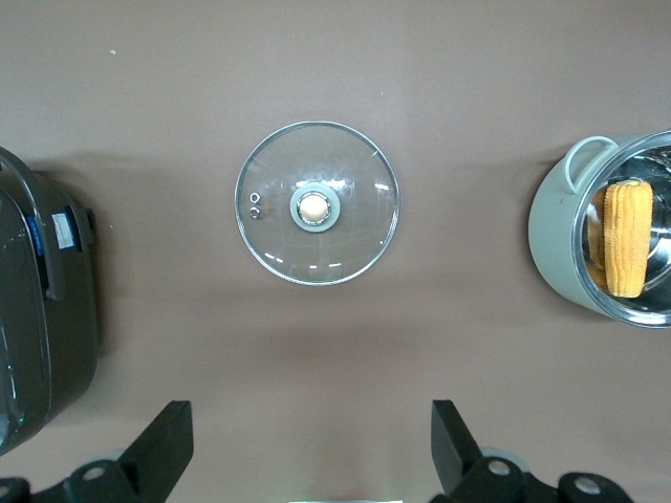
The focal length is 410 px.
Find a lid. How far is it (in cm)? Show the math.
Position in the image: (318, 189)
Edge pixels: (236, 203), (398, 203)
Size in pixels = 398 - 236 = 162 px
Real size ≈ 23.8 cm
Distance from the camera = focal length * real size / size in pixels = 410 * 23.8 / 162 = 60.2 cm
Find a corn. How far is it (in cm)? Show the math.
Position in the image: (627, 203)
Edge pixels: (628, 180), (628, 297)
Size in pixels = 297 - 180 = 117 px
Real size ≈ 14.6 cm
Distance from the camera = focal length * real size / size in pixels = 410 * 14.6 / 117 = 51.2 cm
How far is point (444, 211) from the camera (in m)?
0.60
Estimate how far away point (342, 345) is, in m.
0.63
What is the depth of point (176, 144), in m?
0.58
